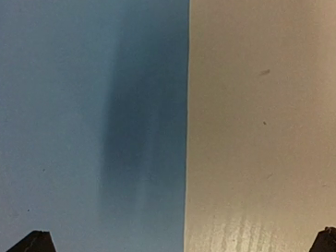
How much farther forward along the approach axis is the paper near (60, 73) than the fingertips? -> 0.103 m.
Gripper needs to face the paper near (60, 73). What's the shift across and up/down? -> Left: 0.074 m, then up: 0.018 m.
